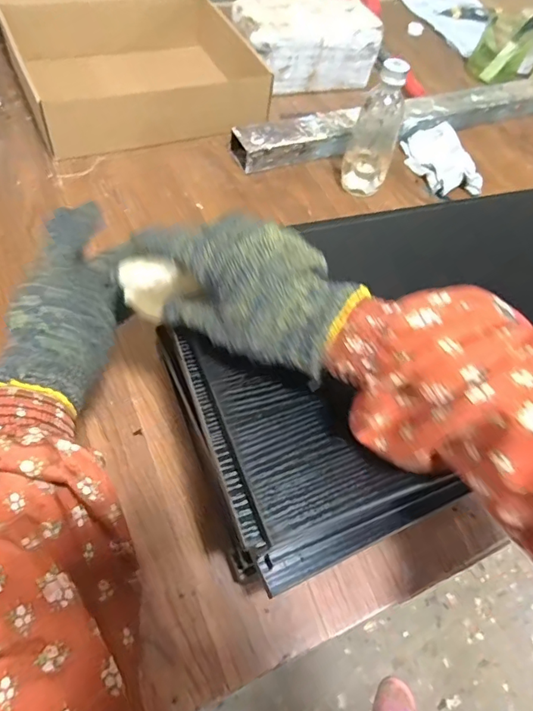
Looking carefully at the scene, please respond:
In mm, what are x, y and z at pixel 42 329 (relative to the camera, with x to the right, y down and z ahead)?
(-133, -15, 281)

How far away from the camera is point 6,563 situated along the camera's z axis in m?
0.20

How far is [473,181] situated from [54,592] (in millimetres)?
744

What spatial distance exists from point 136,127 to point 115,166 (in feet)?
0.21

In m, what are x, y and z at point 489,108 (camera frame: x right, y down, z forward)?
(0.389, -0.430, 0.830)

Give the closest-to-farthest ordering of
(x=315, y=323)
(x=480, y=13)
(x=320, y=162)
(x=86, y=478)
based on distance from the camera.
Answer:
(x=86, y=478) < (x=315, y=323) < (x=320, y=162) < (x=480, y=13)

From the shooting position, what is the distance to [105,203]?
0.61 metres

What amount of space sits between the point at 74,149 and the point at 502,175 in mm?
658

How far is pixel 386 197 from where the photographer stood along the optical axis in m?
0.69

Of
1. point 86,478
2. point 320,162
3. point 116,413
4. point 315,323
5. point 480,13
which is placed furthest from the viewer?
point 480,13

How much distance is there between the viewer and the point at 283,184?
67.6 centimetres

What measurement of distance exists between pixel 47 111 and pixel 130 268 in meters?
0.42

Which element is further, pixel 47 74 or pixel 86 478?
pixel 47 74

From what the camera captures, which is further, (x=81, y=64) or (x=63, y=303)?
(x=81, y=64)

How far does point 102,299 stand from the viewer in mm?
353

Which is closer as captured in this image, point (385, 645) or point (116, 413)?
point (116, 413)

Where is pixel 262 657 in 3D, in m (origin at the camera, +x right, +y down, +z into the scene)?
(-0.003, 0.224, 0.352)

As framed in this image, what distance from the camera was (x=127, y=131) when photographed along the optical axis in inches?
25.76

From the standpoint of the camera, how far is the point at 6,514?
227 millimetres

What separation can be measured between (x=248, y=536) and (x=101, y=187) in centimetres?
52.1

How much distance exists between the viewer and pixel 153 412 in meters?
0.45

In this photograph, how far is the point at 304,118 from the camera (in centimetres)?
70.6

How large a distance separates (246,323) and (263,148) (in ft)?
1.53
